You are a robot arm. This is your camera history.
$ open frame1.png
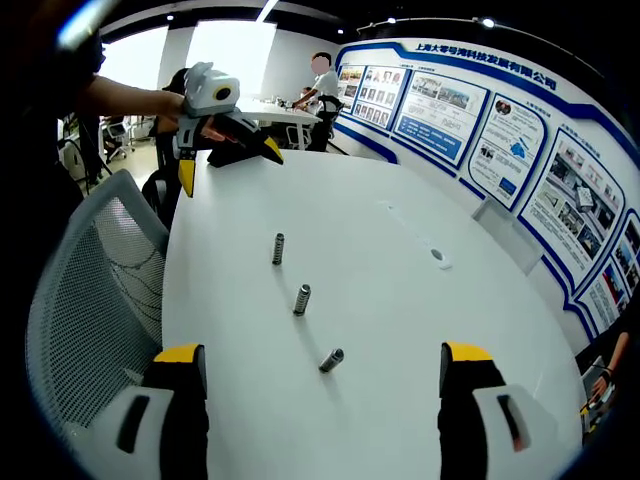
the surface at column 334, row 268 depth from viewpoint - 37.2 centimeters
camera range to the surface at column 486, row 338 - 31.8 centimeters
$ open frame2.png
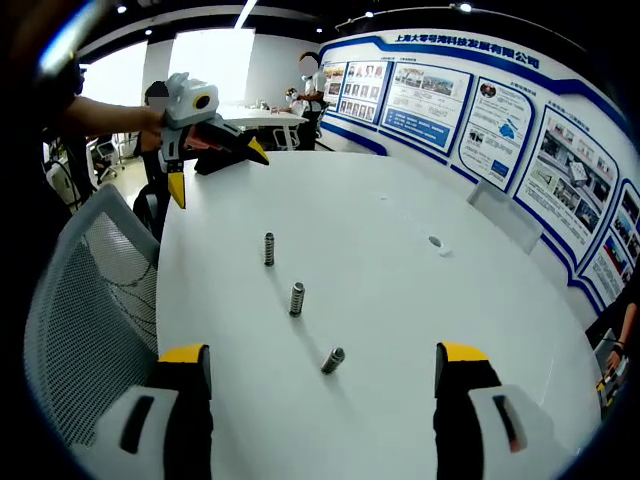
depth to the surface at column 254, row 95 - 334.1 centimeters
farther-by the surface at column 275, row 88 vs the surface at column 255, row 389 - 324.1 centimeters
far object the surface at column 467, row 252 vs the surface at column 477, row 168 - The surface at column 477, row 168
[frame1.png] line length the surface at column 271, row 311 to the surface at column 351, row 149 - 375.1 centimeters
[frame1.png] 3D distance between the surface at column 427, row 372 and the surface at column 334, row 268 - 23.9 centimeters
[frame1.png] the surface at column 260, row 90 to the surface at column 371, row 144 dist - 258.6 centimeters
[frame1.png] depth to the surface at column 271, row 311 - 27.8 centimeters
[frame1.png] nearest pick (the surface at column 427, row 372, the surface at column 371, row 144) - The surface at column 427, row 372
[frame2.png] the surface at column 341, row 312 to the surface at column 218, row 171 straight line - 58.4 centimeters
